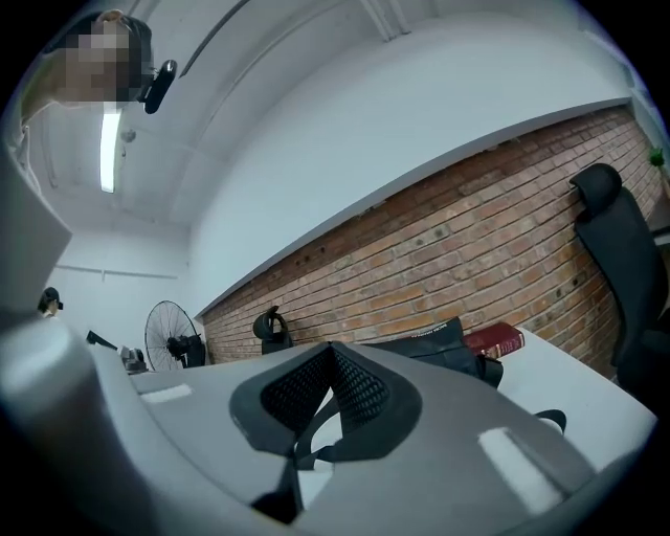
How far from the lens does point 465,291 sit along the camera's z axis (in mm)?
476

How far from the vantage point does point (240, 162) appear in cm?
130.4

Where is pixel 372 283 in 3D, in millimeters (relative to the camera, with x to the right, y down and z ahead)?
(163, 77, 671)

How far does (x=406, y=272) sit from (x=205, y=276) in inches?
78.69

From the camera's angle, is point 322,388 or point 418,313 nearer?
point 322,388

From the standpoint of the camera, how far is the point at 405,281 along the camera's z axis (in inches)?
23.55

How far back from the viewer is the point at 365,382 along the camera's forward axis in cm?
7.0

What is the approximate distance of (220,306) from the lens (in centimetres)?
153.9

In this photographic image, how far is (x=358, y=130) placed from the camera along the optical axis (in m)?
0.60

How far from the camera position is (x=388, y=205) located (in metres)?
0.65

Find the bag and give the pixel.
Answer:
(441, 345)

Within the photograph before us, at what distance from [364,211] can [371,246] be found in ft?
0.56

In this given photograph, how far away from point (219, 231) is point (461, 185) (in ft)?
6.17

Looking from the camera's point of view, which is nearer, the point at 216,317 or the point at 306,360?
the point at 306,360

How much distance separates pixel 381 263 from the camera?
0.66 metres

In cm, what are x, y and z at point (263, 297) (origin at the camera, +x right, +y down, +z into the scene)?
(-51.5, 23.5, 107.3)

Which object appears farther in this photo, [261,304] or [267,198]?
[261,304]

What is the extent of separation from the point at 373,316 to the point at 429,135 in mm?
764
